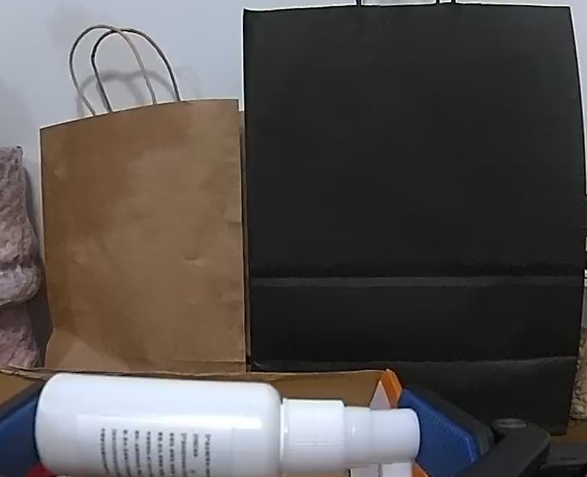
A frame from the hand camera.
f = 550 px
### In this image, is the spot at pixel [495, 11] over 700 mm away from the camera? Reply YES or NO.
NO

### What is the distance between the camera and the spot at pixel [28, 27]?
506 mm

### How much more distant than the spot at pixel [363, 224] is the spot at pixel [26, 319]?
100 mm

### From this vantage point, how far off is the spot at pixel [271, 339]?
403 mm

